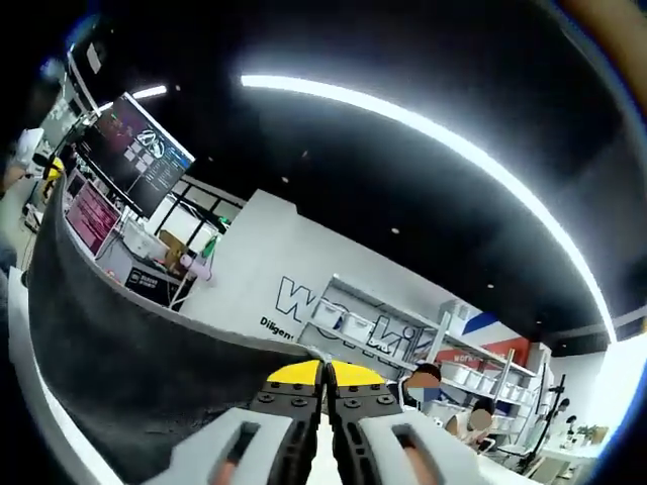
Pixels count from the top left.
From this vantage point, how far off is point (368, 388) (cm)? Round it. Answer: Close to 8 centimetres.
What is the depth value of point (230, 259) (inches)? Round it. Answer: It's about 53 inches away.
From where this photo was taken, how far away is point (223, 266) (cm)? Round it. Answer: Depth: 132 centimetres.
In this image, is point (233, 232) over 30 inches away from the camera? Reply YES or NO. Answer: YES.
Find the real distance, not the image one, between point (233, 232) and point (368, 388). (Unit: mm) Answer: Estimated: 1515 millimetres.
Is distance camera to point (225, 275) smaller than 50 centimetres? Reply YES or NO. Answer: NO.
